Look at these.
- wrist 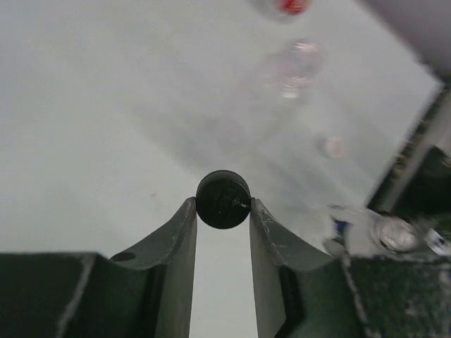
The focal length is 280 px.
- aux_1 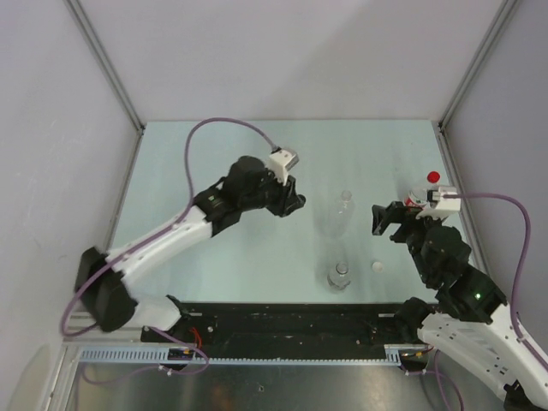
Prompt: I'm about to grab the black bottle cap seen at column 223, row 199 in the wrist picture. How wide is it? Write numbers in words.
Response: One inch

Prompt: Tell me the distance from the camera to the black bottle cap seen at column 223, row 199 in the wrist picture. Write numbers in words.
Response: Five inches

